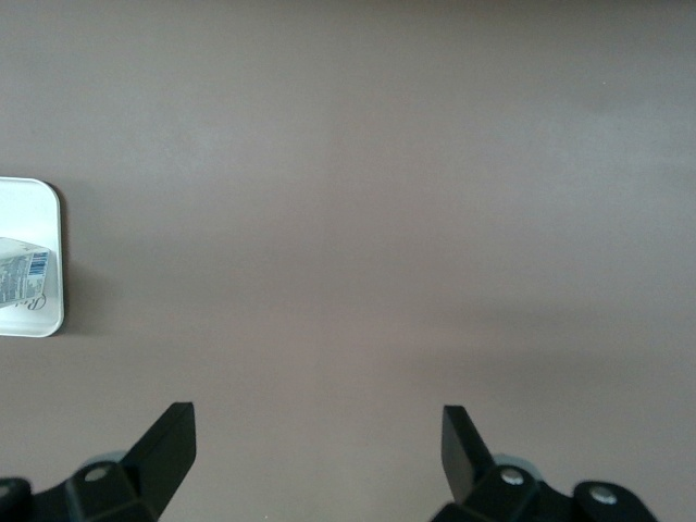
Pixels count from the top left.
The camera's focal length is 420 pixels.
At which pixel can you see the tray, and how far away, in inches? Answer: [44, 315], 22.9 inches
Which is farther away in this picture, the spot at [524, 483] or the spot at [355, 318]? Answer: the spot at [355, 318]
